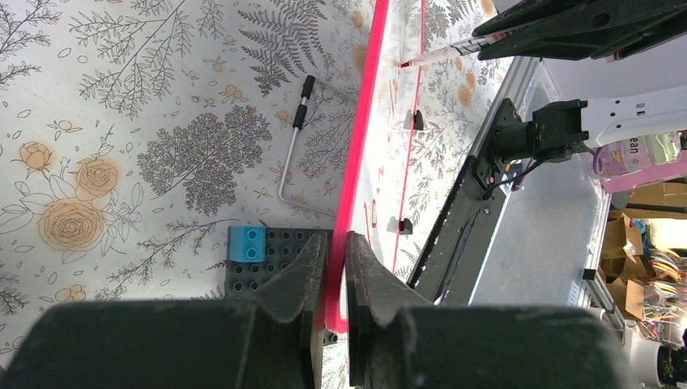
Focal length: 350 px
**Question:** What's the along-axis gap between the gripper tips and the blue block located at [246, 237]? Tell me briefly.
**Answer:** 94mm or so.

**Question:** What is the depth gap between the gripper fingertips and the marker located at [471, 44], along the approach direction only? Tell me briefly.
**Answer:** Close to 165mm.

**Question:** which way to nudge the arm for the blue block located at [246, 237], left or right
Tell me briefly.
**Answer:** Left, I think.

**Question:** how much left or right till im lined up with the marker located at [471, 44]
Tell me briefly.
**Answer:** It comes to 93mm to the right.

